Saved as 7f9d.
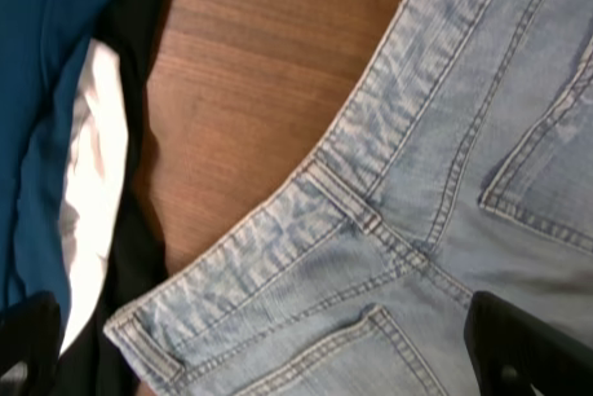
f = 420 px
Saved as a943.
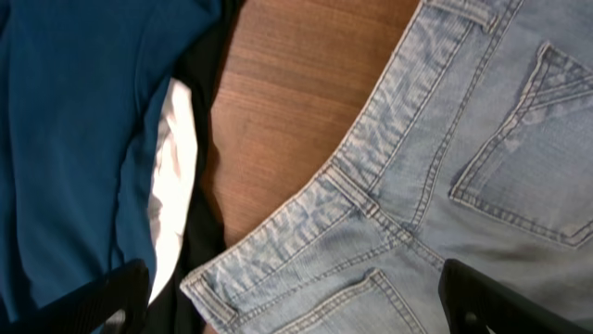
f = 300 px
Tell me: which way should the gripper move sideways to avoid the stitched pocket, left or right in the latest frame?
left
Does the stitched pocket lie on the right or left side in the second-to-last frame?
right
